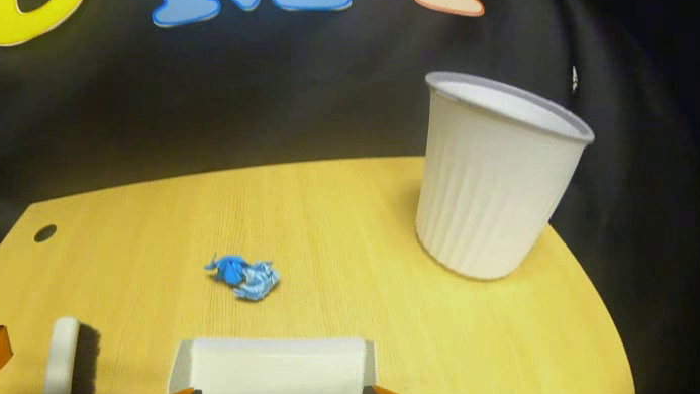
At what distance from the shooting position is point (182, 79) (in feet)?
1.33

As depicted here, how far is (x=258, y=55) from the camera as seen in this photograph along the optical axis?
16.68 inches

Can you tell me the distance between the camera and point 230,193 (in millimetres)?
462

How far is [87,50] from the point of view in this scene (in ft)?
1.05

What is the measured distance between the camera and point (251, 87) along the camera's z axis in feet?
1.48

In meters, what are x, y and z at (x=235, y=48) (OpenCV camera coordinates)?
(-0.149, -0.254, 0.408)

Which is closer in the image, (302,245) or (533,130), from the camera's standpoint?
(533,130)

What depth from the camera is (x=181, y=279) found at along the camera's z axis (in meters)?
0.31

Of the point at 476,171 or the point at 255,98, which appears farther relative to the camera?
the point at 255,98

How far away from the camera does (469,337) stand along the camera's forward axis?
282 millimetres

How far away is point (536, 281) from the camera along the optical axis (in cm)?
36.6

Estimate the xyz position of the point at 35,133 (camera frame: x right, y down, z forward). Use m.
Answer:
(-0.505, -0.164, 0.344)

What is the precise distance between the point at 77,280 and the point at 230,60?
15.66 inches

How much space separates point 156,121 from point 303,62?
0.25m

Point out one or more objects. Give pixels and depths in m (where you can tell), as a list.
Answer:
- crumpled blue wrapper (244, 276): 0.302 m
- white ribbed cup-shaped bin (493, 177): 0.277 m
- broom (62, 381)

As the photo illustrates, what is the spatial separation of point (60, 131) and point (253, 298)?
1.499 ft

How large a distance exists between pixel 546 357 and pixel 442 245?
7.44 inches
